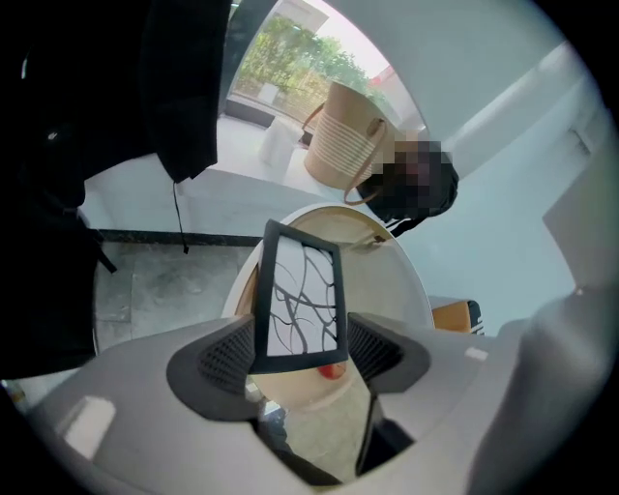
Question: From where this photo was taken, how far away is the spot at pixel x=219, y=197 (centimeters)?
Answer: 31.1 centimeters.

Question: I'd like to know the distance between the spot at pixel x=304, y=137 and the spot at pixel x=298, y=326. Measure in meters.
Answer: 0.596 meters.

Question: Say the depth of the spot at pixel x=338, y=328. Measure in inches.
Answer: 6.2 inches.

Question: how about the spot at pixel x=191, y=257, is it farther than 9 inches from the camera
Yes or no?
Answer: Yes.

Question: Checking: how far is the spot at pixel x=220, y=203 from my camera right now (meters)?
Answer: 0.340 meters.

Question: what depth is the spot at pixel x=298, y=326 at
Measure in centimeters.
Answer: 13.3 centimeters.

